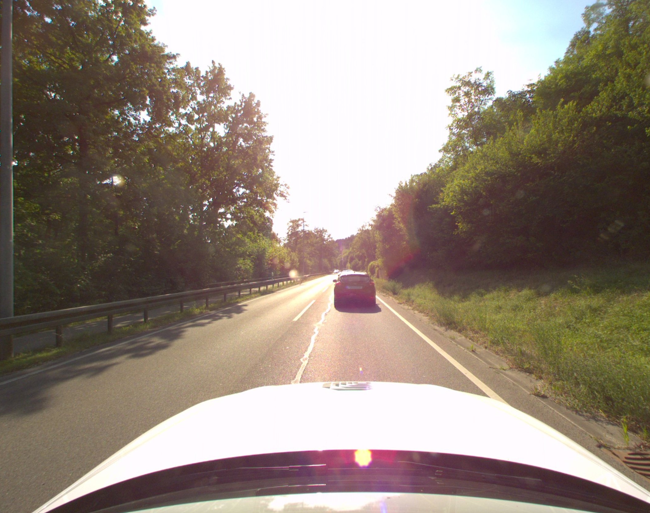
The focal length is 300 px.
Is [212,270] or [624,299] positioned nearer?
[624,299]

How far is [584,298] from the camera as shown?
20.8 ft

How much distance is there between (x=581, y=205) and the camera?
873cm

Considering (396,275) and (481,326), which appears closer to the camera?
(481,326)

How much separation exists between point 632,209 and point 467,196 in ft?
19.4

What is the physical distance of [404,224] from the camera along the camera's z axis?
72.2 feet

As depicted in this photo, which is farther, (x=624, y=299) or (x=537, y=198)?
(x=537, y=198)

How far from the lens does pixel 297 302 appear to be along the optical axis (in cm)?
1420

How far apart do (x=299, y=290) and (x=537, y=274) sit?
1659 cm

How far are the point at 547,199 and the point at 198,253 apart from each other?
17.7 metres

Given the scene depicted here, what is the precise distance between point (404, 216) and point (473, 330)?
15.8m

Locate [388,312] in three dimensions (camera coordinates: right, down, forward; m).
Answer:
(2.28, 1.98, 10.35)

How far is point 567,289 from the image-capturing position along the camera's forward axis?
7276 mm

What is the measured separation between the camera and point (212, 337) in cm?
707

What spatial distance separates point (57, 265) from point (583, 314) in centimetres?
1551

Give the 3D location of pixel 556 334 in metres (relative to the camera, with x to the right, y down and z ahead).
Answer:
(4.40, 1.46, 5.35)

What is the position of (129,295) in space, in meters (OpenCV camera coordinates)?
(-8.56, 1.71, 13.62)

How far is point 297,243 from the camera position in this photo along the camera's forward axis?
242ft

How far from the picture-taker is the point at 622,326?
15.8 ft

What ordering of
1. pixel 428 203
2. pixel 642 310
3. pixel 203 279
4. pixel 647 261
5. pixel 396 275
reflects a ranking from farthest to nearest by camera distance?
pixel 396 275
pixel 203 279
pixel 428 203
pixel 647 261
pixel 642 310

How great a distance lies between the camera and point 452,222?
1539 centimetres

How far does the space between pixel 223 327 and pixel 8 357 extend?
3.87 metres

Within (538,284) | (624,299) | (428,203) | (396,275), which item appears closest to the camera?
(624,299)
